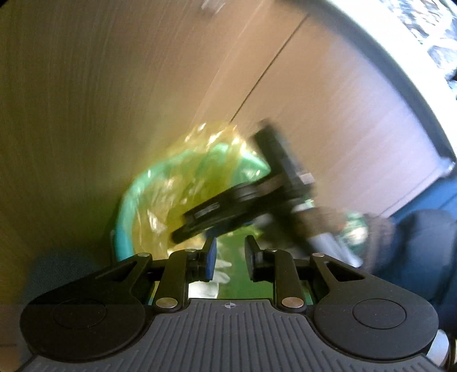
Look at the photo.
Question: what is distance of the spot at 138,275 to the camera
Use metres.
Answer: 0.073 metres

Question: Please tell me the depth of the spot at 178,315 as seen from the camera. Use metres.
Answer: 0.054 metres

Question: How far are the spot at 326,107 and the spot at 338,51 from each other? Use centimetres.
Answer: 9.4 centimetres

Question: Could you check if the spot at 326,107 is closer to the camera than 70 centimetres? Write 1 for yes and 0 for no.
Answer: 1

